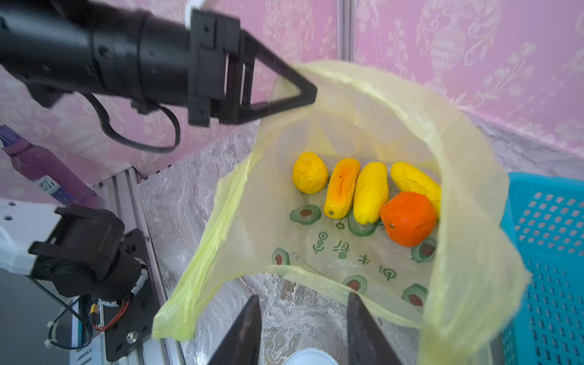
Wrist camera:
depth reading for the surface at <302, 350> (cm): 24.6
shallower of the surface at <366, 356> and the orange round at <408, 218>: surface at <366, 356>
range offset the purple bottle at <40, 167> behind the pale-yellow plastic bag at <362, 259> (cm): 8.0
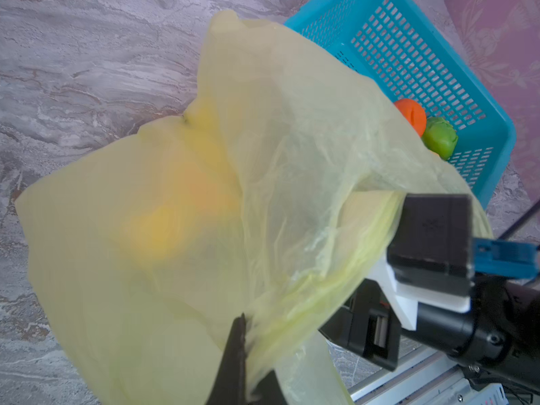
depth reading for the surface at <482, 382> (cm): 40.8
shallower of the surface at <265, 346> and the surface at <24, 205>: surface at <265, 346>
